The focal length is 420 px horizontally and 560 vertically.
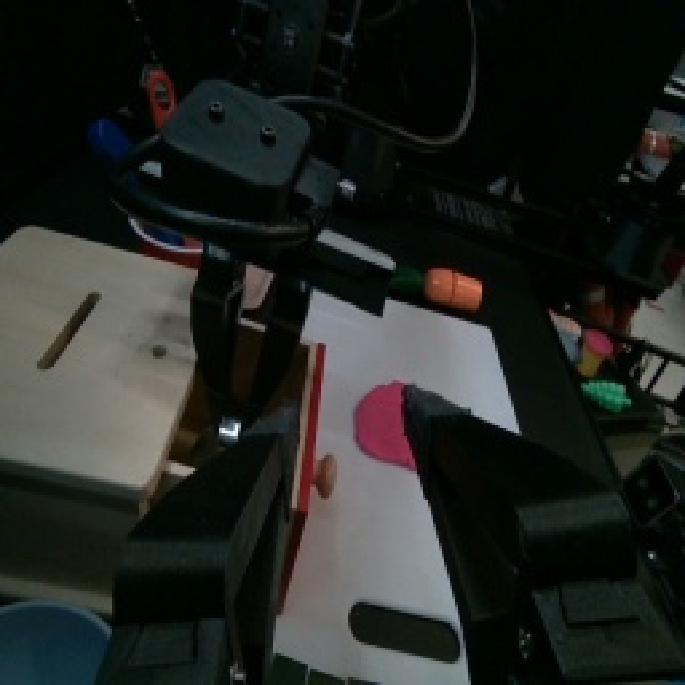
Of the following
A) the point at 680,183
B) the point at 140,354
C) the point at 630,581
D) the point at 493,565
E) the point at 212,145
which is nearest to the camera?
the point at 630,581

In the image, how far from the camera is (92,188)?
524 millimetres

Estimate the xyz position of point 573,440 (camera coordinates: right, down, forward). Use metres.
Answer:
(0.238, 0.075, 0.426)

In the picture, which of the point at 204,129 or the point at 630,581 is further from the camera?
the point at 204,129

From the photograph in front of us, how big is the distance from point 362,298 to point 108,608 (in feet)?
0.649

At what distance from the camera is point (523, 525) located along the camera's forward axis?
2.85 inches

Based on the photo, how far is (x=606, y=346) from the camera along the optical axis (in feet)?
2.529

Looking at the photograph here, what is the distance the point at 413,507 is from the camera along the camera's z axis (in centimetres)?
32.6

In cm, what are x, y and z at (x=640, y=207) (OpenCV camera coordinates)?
(47.2, -16.1, 65.3)

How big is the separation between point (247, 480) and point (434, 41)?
0.734 meters

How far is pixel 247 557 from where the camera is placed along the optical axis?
0.273 ft

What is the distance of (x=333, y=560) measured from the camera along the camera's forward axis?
0.286 m

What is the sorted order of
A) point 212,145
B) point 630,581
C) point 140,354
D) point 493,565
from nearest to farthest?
point 630,581 → point 493,565 → point 212,145 → point 140,354

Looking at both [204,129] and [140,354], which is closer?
[204,129]

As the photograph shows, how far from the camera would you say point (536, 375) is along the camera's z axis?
1.580ft

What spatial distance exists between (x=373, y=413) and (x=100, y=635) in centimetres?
23.7

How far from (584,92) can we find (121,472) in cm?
82.5

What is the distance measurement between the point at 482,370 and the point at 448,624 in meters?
0.236

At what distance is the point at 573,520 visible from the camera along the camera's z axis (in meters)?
0.073

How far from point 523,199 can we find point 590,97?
162mm

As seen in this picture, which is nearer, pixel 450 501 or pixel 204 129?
pixel 450 501

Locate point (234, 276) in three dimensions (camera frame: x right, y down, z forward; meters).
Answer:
(-0.057, -0.026, 0.220)

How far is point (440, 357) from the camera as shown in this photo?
18.00 inches
